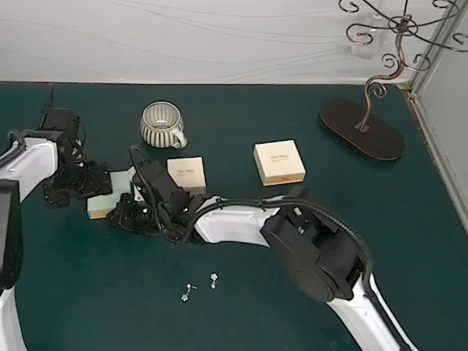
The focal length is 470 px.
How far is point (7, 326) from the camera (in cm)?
59.3
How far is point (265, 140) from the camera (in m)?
1.010
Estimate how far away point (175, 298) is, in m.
0.880
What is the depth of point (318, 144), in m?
1.160
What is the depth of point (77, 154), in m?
0.881
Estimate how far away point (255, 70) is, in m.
1.209
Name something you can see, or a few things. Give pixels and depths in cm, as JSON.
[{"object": "large cream jewelry box", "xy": [278, 163], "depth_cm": 104.8}, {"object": "black metal jewelry stand", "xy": [350, 121], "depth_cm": 113.6}, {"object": "grey ribbed ceramic cup", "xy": [166, 129], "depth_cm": 105.5}]
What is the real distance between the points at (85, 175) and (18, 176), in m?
0.310
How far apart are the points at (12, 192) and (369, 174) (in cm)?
83.8
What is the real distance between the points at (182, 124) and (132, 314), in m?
0.431
